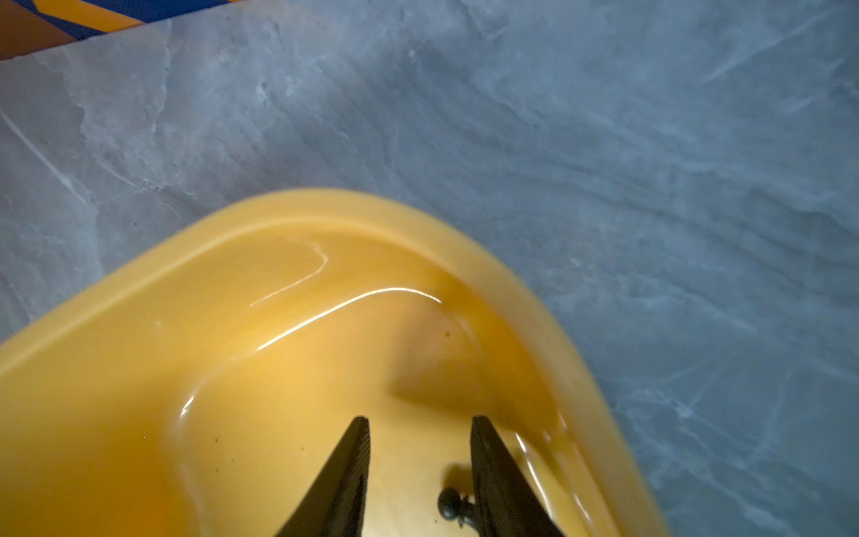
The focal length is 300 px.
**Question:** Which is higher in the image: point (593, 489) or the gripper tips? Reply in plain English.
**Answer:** The gripper tips are higher in the image.

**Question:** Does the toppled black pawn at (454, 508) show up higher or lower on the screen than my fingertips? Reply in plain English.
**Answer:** In the photo, the toppled black pawn at (454, 508) appears lower than the fingertips.

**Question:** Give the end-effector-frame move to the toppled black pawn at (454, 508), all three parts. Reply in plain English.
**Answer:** The gripper-frame move from the fingertips to the toppled black pawn at (454, 508) is 1.3 cm right, 2.9 cm down and 0.6 cm back.

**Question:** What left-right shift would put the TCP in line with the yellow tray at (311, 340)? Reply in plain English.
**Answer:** With respect to the gripper tips, the lateral displacement of the yellow tray at (311, 340) is 4.0 cm left.

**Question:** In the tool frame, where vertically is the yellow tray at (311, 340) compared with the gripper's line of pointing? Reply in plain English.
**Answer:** Viewed through the wrist-mounted camera, the yellow tray at (311, 340) is displaced vertically from the gripper's boresight by 1.1 cm up.

